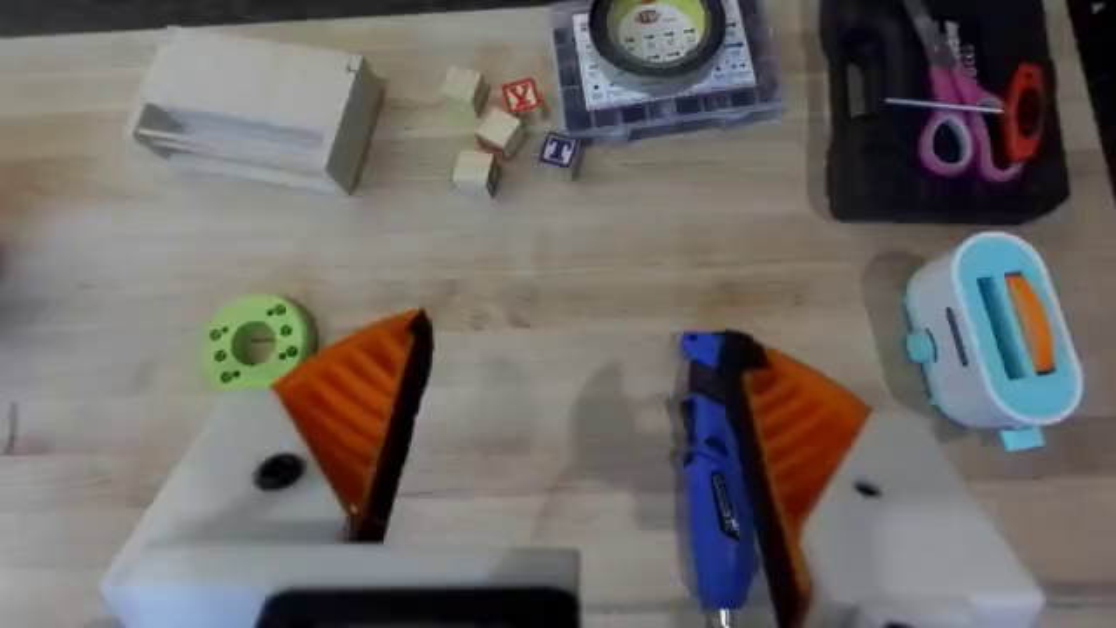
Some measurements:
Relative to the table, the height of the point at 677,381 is 0 mm.
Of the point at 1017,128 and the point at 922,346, the point at 1017,128 is higher.
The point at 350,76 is 53 mm above the table.
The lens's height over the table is 528 mm.
